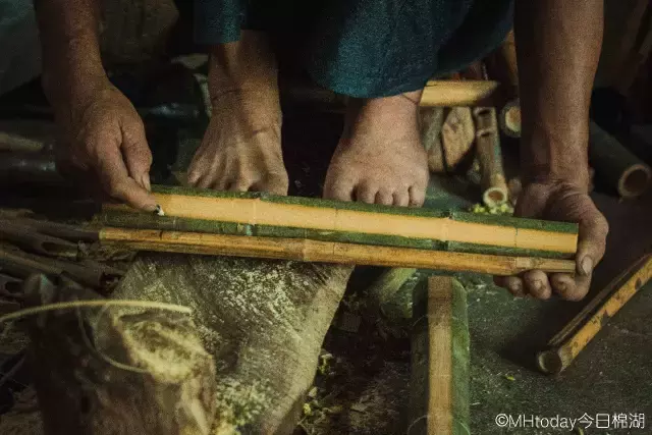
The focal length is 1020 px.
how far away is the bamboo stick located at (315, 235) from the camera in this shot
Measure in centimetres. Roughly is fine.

In camera coordinates, the bamboo stick located at (315, 235) has a depth of 109 cm.

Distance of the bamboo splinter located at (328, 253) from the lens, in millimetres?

Relative to the camera, the bamboo splinter located at (328, 253) sits at a depth of 1091 mm.

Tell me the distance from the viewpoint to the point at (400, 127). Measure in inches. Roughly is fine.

Seen from the camera, the point at (400, 127) lies at a depth of 52 in.

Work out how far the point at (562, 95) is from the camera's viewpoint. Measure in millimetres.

The estimated depth of the point at (562, 95) from the camera is 1227 mm.

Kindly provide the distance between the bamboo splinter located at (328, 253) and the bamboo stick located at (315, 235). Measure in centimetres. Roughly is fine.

The distance from the bamboo splinter located at (328, 253) to the bamboo stick located at (315, 235) is 2 cm.

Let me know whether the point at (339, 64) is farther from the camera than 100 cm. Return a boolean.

True

